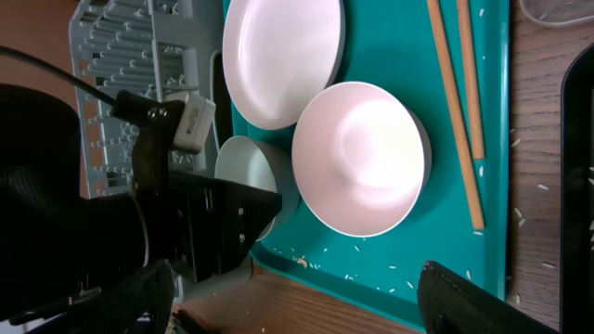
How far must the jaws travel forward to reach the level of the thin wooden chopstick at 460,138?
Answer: About 13.0 cm, forward only.
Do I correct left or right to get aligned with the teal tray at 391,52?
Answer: Easy: right.
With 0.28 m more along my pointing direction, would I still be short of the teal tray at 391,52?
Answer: No
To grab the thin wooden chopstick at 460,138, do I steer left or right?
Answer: Right, I think.
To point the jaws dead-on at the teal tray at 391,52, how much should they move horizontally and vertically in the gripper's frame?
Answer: It's 7.8 cm right and 5.4 cm up in the gripper's frame.
